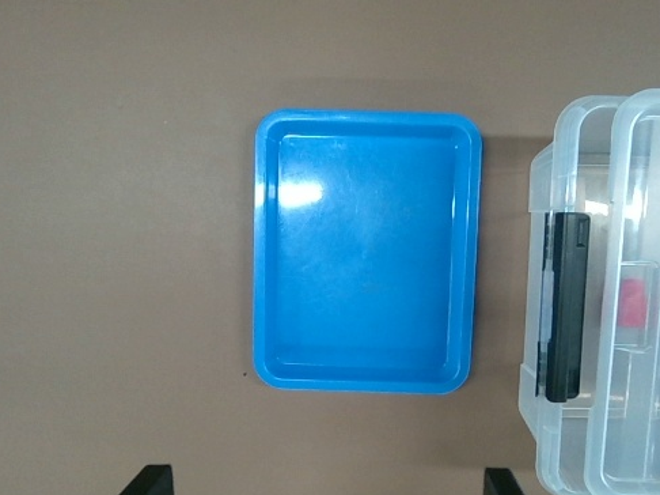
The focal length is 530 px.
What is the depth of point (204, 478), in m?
0.69
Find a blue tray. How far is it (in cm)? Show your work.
Position in the image: (367, 195)
Edge pixels: (362, 391), (369, 112)
Size in pixels = √((369 − 362)² + (391 − 112)²) = 279 px
Physical size ≈ 33.1 cm
Depth = focal length × physical size ÷ size in pixels = 530 × 33.1 ÷ 279 = 62.9 cm
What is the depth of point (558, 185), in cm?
48.3
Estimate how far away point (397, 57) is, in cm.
62.3
